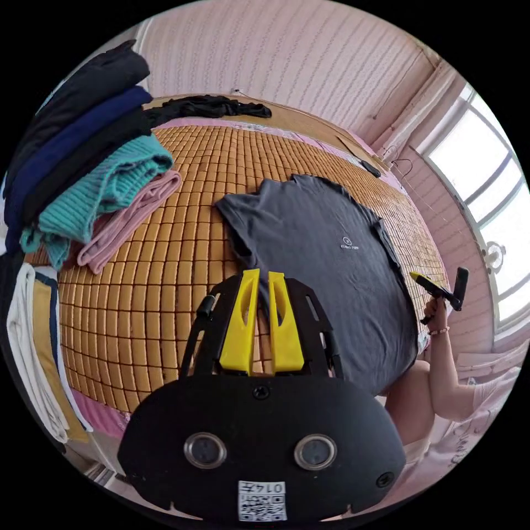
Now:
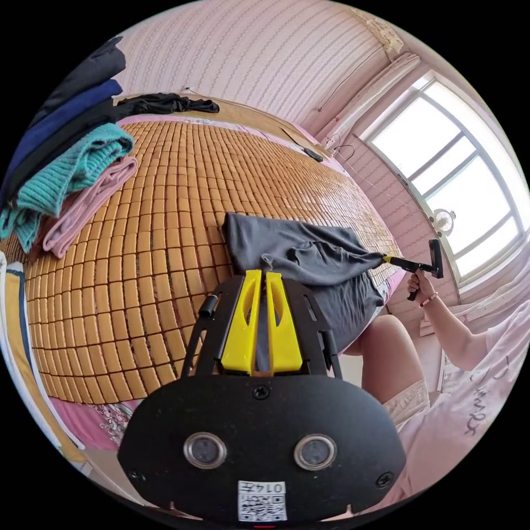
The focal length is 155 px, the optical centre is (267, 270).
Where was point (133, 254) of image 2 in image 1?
[172, 284]
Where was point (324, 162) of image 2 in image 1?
[382, 177]
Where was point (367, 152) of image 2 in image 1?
[424, 168]
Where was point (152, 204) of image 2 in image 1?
[196, 227]
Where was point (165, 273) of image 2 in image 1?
hidden
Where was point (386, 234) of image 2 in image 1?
[438, 264]
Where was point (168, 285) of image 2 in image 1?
hidden
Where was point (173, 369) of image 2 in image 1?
hidden
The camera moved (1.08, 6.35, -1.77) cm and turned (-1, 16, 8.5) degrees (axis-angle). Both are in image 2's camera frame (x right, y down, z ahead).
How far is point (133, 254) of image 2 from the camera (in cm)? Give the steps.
Match in image 1: (172, 284)
Lens distortion: too large to triangulate
Depth: about 17.2 cm
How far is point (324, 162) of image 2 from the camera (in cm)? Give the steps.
Match in image 1: (382, 177)
Lens distortion: too large to triangulate
Depth: about 90.7 cm
